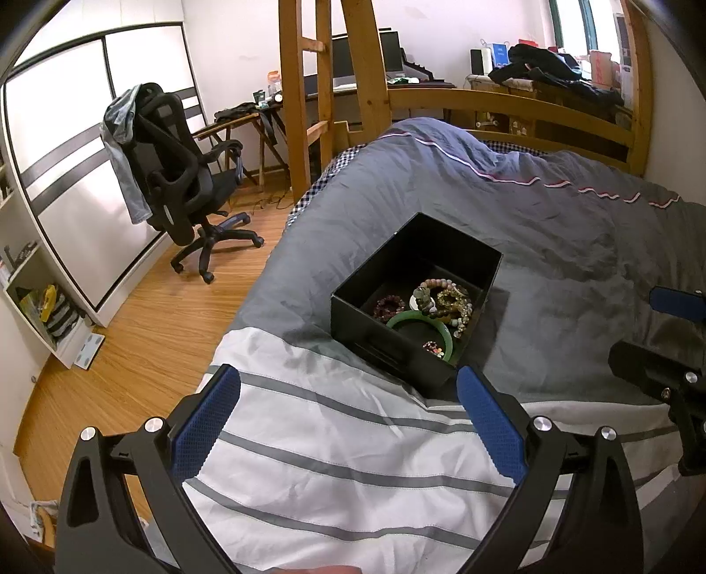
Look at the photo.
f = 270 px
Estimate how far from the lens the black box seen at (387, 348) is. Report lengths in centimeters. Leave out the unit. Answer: 22.0
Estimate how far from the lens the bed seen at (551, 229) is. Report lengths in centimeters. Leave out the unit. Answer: 36.0
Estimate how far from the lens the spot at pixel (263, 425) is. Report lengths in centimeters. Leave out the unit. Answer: 18.1
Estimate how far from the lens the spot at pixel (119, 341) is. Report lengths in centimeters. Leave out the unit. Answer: 111.4
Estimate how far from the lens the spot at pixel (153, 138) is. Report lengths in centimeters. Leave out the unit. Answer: 80.9
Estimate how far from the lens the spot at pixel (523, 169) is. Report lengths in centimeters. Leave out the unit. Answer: 50.9
